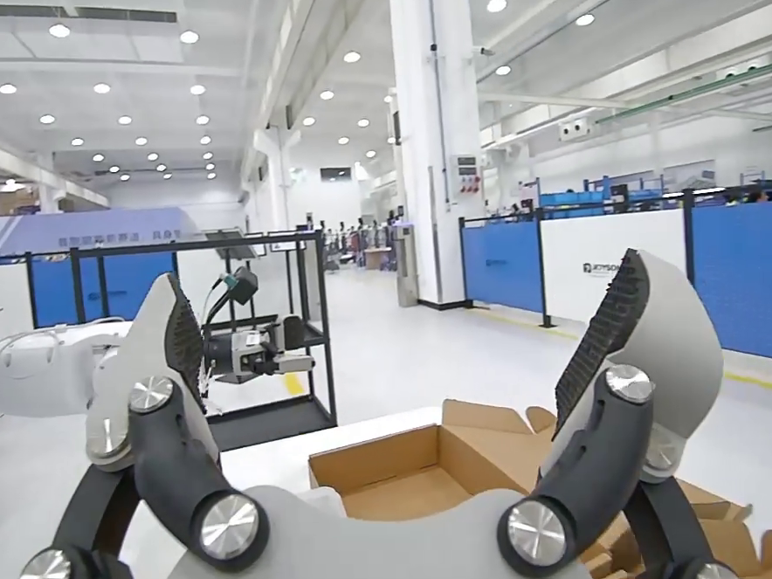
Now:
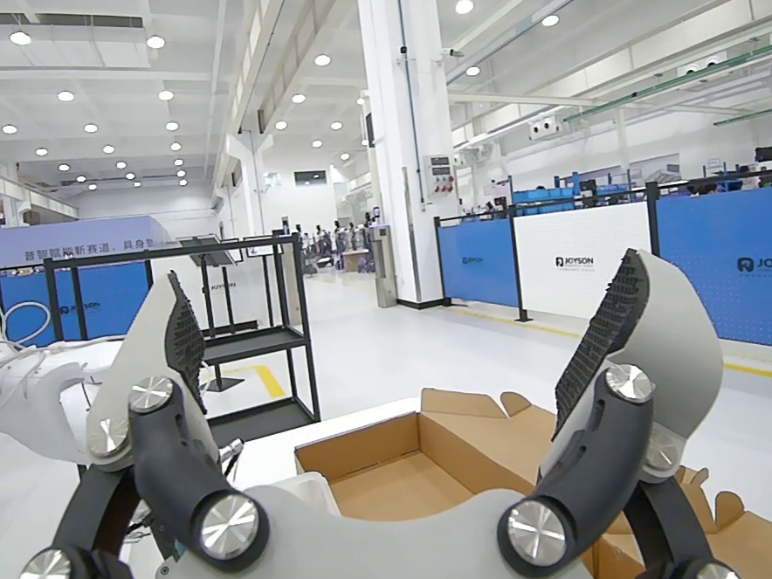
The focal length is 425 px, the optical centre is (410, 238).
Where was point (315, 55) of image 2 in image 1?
[345, 52]
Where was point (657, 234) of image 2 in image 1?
[692, 243]
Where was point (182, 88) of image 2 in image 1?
[213, 83]
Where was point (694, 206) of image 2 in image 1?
[731, 215]
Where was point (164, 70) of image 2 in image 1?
[196, 64]
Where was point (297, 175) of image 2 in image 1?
[323, 171]
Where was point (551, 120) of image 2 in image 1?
[582, 122]
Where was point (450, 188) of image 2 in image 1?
[476, 188]
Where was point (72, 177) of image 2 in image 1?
[106, 167]
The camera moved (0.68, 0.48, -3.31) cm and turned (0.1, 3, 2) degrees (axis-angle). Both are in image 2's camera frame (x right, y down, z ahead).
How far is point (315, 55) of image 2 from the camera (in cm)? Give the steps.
Match in image 1: (345, 52)
Lens distortion: small
With the camera's turn undone = (345, 52) rotated by (-0.1, -3, -2) degrees = (316, 54)
Shift in x = 316 - 315 = 1 px, too small to triangulate
Estimated depth ~ 442.5 cm
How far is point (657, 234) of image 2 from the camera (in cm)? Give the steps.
Match in image 1: (692, 243)
Lens distortion: too large to triangulate
Estimated depth ~ 260.4 cm
